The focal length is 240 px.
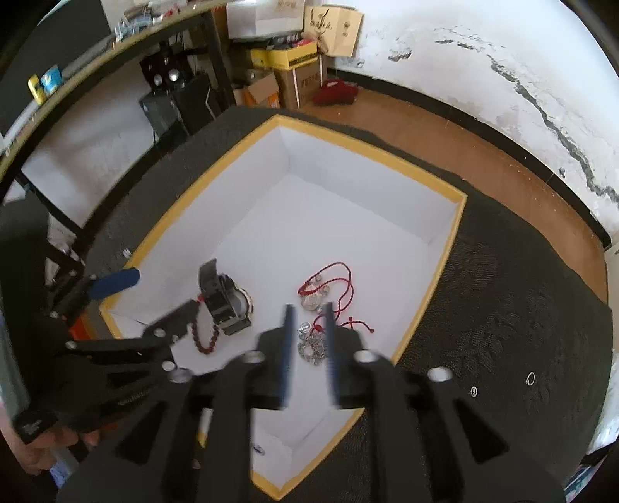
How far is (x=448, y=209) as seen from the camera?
218 mm

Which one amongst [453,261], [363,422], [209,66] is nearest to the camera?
[363,422]

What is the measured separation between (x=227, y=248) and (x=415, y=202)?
0.794 feet

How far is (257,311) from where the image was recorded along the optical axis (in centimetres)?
26.8

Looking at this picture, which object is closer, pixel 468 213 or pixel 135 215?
pixel 468 213

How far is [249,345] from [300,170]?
244 millimetres

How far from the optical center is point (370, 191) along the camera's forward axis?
0.921 feet

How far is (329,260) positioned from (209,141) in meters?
0.357

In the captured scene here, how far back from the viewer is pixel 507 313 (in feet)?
0.798

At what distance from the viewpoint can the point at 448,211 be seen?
0.220 metres

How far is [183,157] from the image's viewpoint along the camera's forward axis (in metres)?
0.404

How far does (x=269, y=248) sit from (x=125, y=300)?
190mm

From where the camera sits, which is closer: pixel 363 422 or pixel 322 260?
pixel 363 422

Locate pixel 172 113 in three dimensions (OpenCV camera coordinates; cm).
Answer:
(-59.0, -59.4, 74.8)

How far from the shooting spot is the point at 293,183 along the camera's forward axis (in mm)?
343

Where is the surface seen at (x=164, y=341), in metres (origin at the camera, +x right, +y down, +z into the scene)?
(-0.090, 0.053, 0.118)

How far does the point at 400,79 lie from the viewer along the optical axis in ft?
3.538
